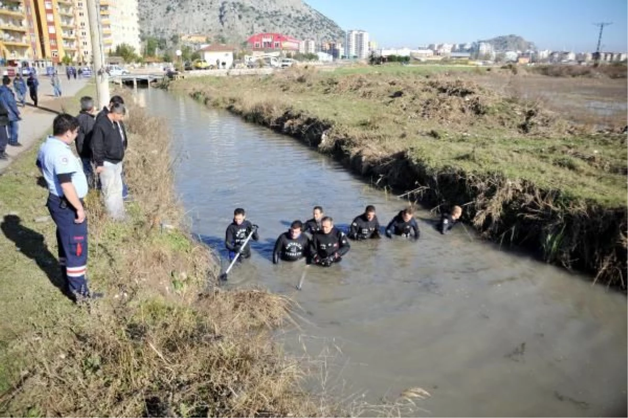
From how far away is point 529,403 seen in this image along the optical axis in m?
5.66

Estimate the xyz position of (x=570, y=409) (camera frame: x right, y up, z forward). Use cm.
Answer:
(317, -248, 560)

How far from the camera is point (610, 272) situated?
8680 mm

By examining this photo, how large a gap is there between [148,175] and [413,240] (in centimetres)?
678

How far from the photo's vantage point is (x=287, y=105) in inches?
1135

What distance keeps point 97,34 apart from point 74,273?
11.0 m

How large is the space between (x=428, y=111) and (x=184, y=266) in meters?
20.2

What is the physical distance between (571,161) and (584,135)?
19.4 ft

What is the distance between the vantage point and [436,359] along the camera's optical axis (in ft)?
21.1

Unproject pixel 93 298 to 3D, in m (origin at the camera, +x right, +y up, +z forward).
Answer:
(-2.61, -1.07, 5.38)

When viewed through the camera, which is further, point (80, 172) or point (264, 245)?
point (264, 245)

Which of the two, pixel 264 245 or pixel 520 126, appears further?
pixel 520 126

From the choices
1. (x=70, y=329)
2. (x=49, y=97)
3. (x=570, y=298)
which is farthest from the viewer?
(x=49, y=97)

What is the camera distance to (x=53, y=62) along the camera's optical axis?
75.0m

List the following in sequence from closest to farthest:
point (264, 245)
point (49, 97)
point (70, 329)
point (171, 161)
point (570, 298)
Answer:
point (70, 329), point (570, 298), point (264, 245), point (171, 161), point (49, 97)

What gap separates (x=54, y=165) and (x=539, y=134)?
1864 centimetres

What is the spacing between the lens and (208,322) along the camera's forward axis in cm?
527

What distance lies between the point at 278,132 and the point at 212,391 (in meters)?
22.9

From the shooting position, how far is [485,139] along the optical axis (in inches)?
661

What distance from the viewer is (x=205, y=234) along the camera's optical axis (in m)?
10.9

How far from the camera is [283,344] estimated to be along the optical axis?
235 inches

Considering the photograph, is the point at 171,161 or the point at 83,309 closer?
the point at 83,309

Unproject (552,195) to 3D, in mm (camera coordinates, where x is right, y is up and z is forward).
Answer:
(5300, 308, 10078)
